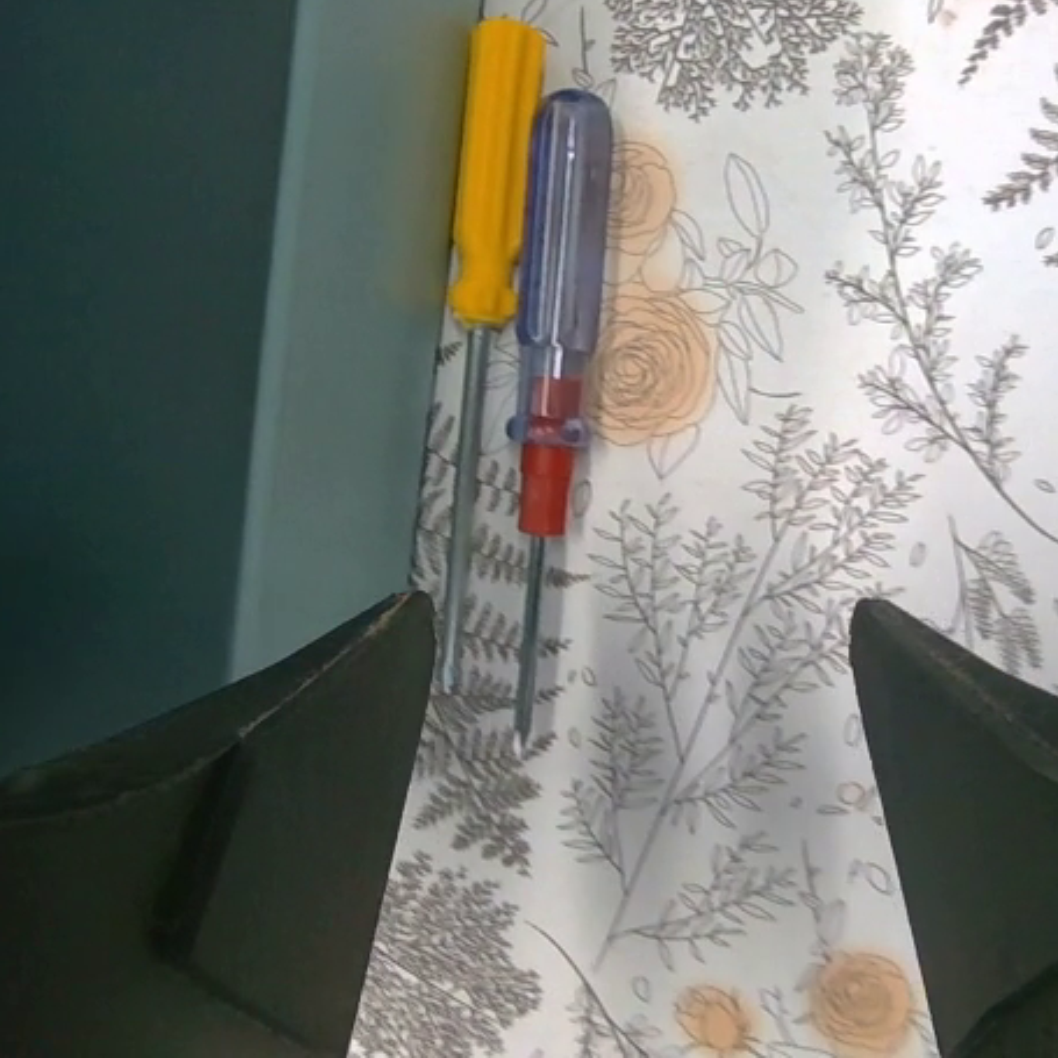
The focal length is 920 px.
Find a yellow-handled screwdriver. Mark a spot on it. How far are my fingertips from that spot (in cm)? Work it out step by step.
Where the fingertips would meet: at (640, 619), depth ≈ 14.9 cm
Yellow-handled screwdriver: at (505, 82), depth ≈ 20.8 cm
Forward = object depth - fingertip depth = 20.8 - 14.9 = 5.9 cm
Right of the fingertips ≈ -3.2 cm
Down from the fingertips ≈ -11.6 cm
Total distance = √(forward² + right² + down²) = √(5.9² + (-3.2)² + (-11.6)²) = 13.4 cm
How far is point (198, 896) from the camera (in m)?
0.075
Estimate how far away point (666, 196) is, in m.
0.221
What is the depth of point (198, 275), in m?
0.134
